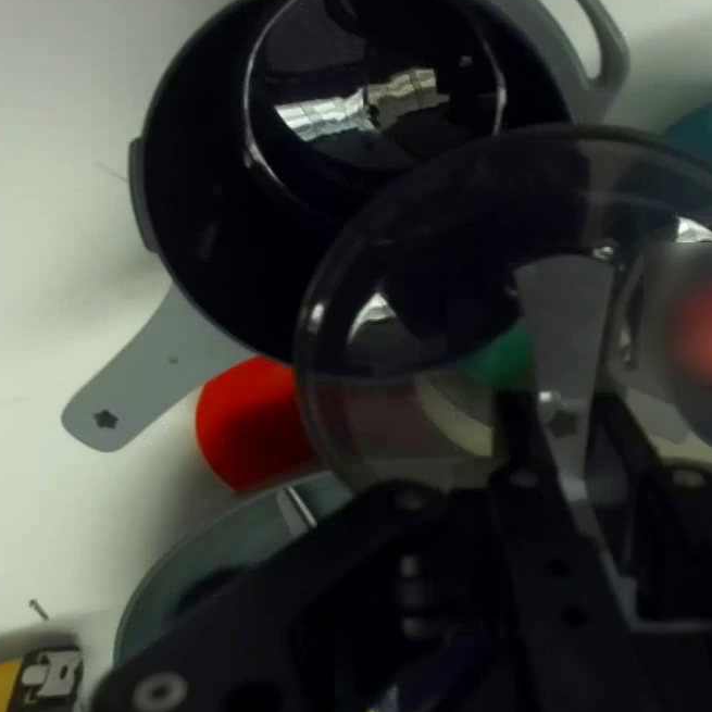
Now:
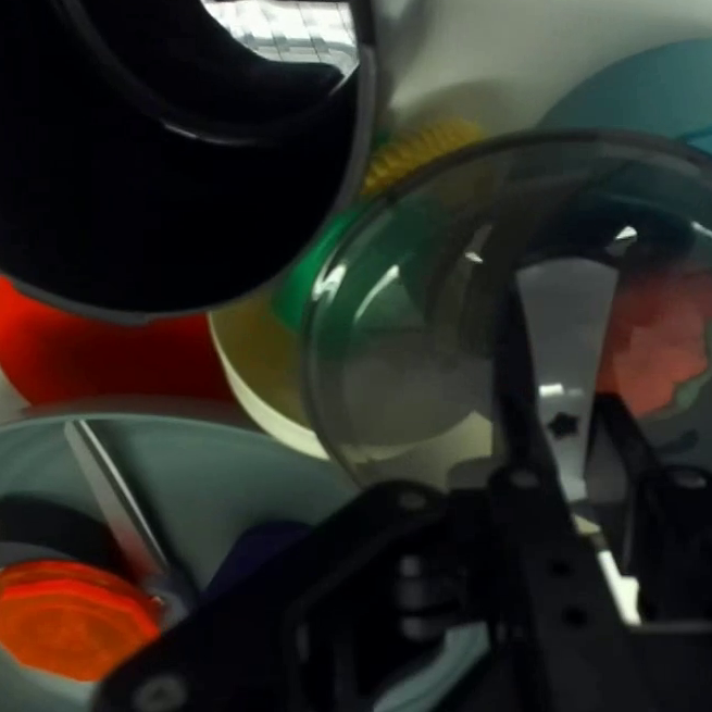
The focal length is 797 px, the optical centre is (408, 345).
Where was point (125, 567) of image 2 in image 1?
hidden
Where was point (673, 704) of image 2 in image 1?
on the gripper
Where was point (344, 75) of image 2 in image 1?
hidden
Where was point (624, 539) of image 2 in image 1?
on the gripper
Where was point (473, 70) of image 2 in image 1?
hidden
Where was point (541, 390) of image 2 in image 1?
moved
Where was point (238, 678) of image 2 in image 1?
on the gripper
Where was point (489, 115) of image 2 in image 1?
hidden
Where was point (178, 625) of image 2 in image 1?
on the gripper
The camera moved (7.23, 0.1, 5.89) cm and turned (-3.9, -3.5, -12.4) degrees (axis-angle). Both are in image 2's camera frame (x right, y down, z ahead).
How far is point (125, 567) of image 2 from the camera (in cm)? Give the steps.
In image 1: hidden, so can't triangulate
Estimated depth ≈ 30.7 cm
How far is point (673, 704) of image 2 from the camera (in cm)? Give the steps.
In image 1: it moves with the camera, so can't triangulate
Estimated depth ≈ 8.4 cm
